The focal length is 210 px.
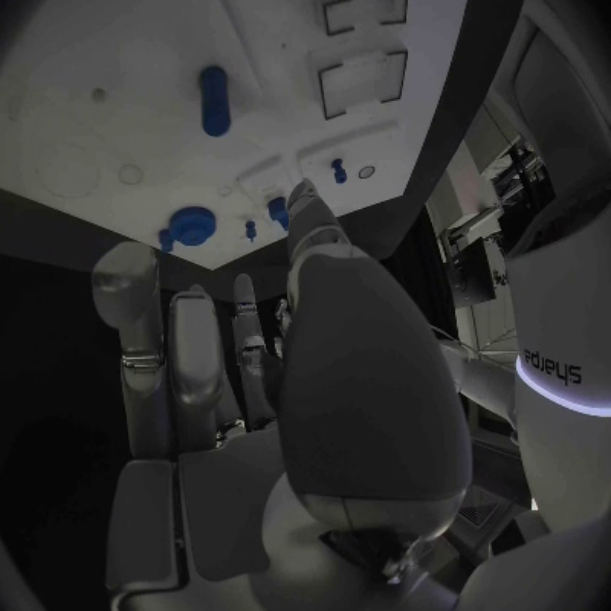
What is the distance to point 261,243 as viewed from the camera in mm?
354

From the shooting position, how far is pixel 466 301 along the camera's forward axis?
54.88 inches

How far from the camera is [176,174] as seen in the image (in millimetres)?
152

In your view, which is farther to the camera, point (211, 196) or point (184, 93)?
point (211, 196)

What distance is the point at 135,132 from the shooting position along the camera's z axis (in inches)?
3.68

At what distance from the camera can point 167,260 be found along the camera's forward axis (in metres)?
0.293

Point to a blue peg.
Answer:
(214, 100)

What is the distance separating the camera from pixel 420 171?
0.898 ft

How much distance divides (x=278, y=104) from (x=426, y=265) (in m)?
1.608

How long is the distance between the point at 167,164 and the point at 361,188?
245 millimetres

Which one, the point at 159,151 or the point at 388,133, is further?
the point at 388,133

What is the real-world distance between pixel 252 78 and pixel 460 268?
1823 mm

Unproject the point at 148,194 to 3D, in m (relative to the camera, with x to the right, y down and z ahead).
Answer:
(-0.155, -0.091, 0.157)

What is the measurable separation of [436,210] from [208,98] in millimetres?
1686

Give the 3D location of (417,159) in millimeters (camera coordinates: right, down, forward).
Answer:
(163, -164, 244)

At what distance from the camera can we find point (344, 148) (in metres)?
0.192

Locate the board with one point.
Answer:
(106, 66)

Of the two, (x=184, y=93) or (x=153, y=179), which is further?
(x=153, y=179)

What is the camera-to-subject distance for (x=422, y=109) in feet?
0.534
